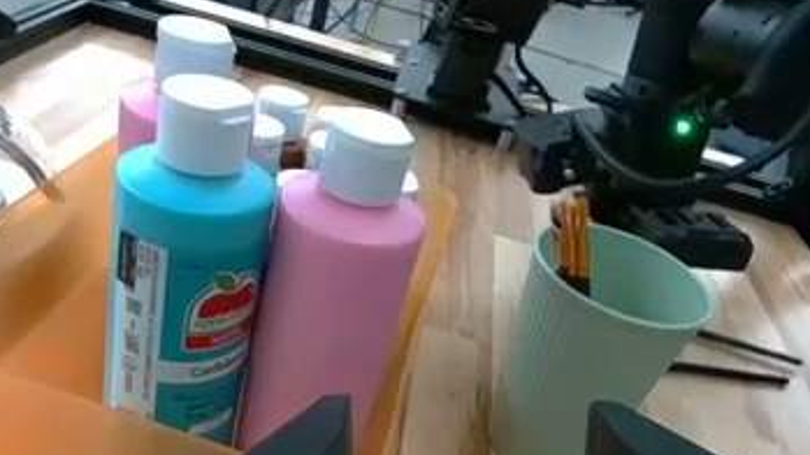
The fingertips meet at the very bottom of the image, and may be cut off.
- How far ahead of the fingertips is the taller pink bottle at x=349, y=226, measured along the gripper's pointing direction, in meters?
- 0.128 m
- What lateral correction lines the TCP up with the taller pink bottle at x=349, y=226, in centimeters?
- left: 2.7 cm
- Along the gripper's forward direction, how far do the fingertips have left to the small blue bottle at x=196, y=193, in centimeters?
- 12.4 cm
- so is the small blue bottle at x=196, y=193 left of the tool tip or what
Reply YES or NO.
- YES
